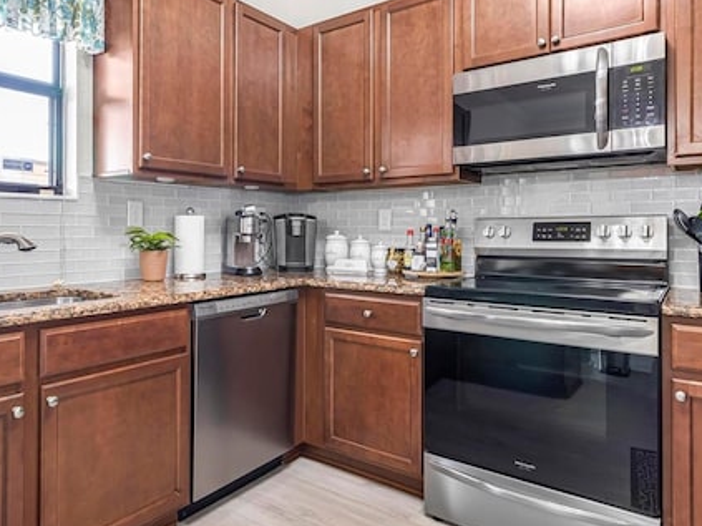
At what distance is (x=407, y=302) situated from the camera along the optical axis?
229cm

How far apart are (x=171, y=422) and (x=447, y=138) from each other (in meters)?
1.75

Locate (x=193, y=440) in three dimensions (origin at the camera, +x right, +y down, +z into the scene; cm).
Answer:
(-63, 71, 204)

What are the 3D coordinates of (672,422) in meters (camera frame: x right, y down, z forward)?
(1.02, 0.51, 1.80)

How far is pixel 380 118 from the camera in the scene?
271 cm

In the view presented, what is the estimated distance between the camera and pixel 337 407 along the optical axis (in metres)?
2.52

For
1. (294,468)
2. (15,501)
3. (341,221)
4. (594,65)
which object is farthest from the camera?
(341,221)

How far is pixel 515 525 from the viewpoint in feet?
6.64

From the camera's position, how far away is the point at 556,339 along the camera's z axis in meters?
1.92

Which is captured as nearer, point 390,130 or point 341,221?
point 390,130

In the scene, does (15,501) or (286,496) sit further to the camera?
(286,496)

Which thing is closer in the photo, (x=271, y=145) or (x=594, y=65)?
(x=594, y=65)

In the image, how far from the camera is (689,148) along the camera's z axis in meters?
2.03

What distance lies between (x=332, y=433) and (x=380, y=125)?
1.57 meters

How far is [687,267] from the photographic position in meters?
2.31

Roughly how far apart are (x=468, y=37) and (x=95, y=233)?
194 centimetres

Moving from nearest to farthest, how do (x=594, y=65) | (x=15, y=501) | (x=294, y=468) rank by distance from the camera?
(x=15, y=501) → (x=594, y=65) → (x=294, y=468)

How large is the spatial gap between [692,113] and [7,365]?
2463mm

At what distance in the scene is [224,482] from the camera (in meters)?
2.20

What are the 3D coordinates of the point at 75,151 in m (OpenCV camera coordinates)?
(-1.23, -0.49, 2.18)

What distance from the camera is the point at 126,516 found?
1786 mm

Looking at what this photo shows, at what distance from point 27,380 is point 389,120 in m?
1.99

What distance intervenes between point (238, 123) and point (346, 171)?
25.0 inches
